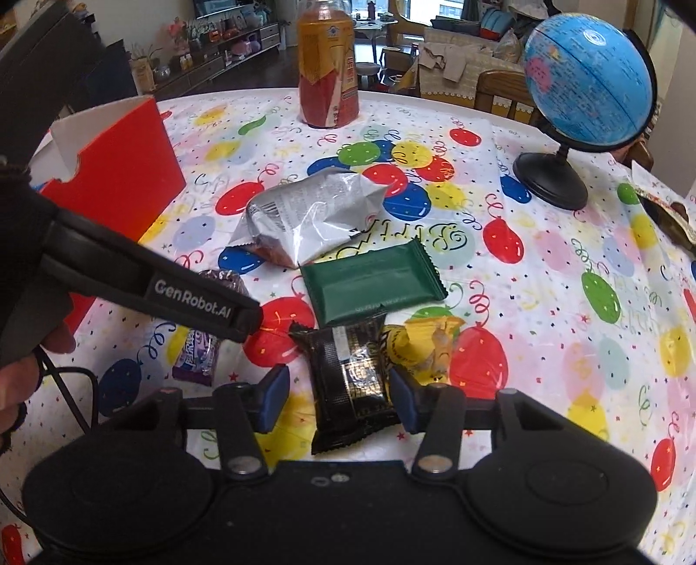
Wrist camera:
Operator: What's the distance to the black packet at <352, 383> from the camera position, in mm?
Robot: 150mm
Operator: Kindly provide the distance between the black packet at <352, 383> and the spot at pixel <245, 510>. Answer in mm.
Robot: 108mm
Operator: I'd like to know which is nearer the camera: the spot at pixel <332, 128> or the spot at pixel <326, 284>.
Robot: the spot at pixel <326, 284>
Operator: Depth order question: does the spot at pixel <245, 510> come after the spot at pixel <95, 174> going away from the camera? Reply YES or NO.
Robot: NO
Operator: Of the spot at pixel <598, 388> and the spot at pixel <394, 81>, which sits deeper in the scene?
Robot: the spot at pixel <394, 81>
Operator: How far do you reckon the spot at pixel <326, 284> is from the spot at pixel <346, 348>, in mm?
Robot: 60mm
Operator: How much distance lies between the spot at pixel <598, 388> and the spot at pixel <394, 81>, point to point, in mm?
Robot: 2297mm
